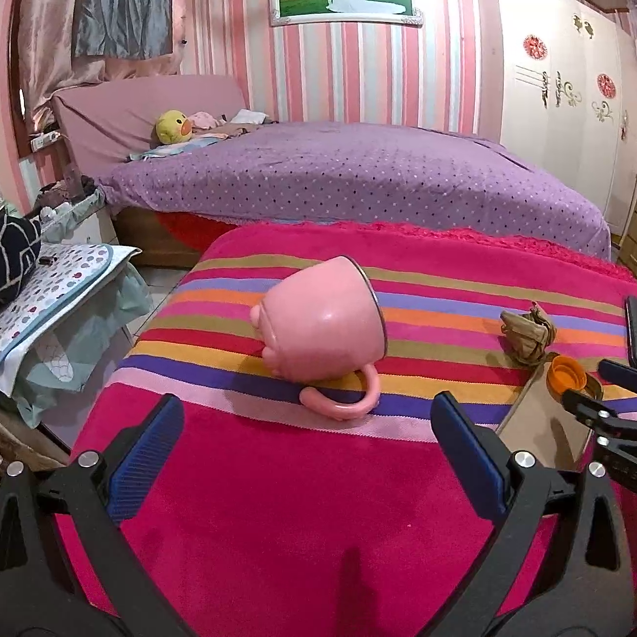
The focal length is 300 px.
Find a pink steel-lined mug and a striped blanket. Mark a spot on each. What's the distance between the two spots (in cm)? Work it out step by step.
Pink steel-lined mug: pixel (320, 324), depth ≈ 17.4 cm
Striped blanket: pixel (281, 521), depth ≈ 13.6 cm
Gap in the image plane ≈ 10.9 cm
Depth gap = 17.4 - 13.6 = 3.8 cm
Straight-line distance = √(gap in the image plane² + depth gap²) = √(10.9² + 3.8²) = 11.5 cm
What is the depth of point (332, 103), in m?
2.254
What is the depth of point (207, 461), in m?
0.164
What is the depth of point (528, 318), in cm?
19.3
